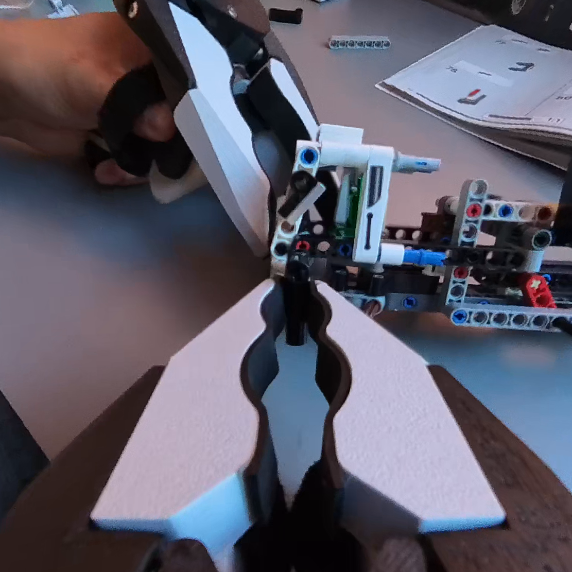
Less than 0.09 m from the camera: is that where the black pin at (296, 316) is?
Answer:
No.
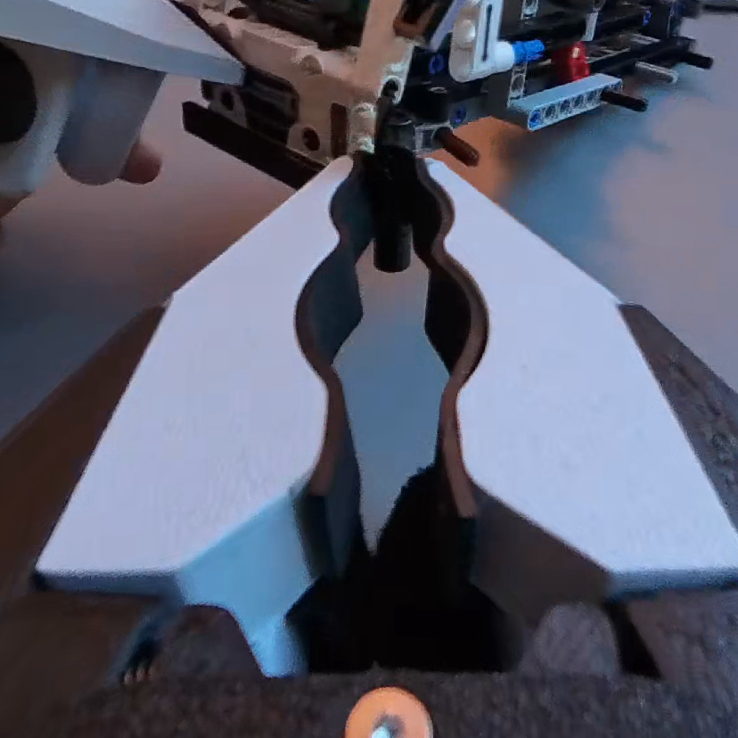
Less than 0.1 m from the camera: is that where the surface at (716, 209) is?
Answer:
No.
